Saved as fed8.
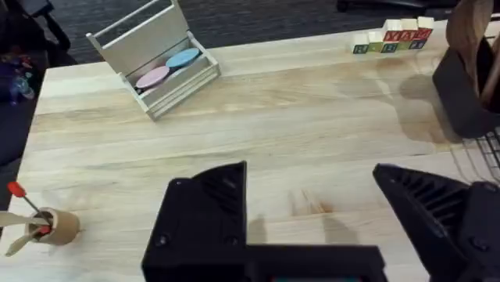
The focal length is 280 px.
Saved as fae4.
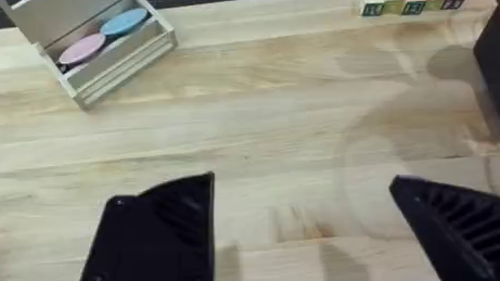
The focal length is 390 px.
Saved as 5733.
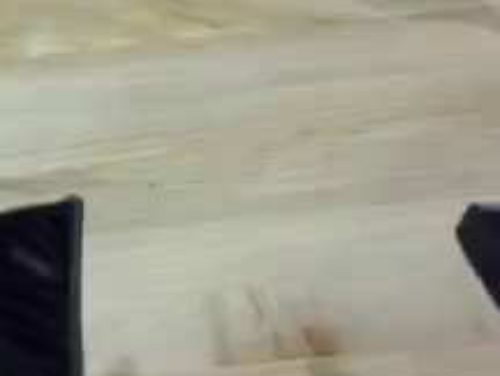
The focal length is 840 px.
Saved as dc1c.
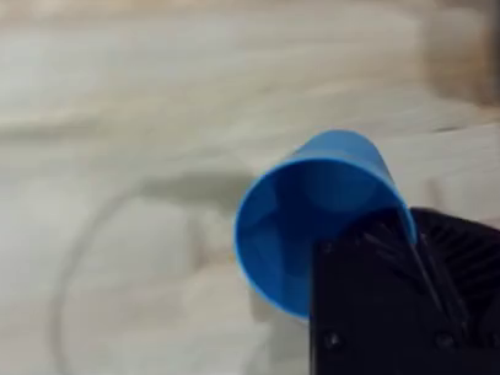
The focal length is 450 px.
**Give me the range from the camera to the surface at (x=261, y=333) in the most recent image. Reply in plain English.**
The range from the camera to the surface at (x=261, y=333) in the most recent image is 39.1 centimeters.

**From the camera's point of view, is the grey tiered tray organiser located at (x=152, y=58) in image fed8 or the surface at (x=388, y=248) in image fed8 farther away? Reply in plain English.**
For the surface at (x=388, y=248) in image fed8 versus the grey tiered tray organiser located at (x=152, y=58) in image fed8, the deeper object is the grey tiered tray organiser located at (x=152, y=58) in image fed8.

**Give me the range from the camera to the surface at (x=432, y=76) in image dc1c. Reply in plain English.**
The surface at (x=432, y=76) in image dc1c is at a depth of 42.6 centimeters.

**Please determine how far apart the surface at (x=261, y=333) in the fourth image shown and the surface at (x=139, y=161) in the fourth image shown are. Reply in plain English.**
The Euclidean distance from the surface at (x=261, y=333) in the fourth image shown to the surface at (x=139, y=161) in the fourth image shown measures 18.4 centimeters.

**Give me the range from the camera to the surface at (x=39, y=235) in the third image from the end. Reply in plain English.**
The scene depth at the surface at (x=39, y=235) in the third image from the end is 51.6 centimeters.

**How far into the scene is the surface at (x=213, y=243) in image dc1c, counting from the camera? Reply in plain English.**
The distance between the lens and the surface at (x=213, y=243) in image dc1c is 39.8 centimeters.

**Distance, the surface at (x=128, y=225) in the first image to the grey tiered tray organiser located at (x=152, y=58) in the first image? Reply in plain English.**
The 3D distance between the surface at (x=128, y=225) in the first image and the grey tiered tray organiser located at (x=152, y=58) in the first image comes to 35.6 centimeters.

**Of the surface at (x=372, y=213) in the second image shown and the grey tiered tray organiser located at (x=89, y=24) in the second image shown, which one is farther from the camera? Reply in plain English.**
Of the grey tiered tray organiser located at (x=89, y=24) in the second image shown and the surface at (x=372, y=213) in the second image shown, the more distant from the viewpoint is the grey tiered tray organiser located at (x=89, y=24) in the second image shown.

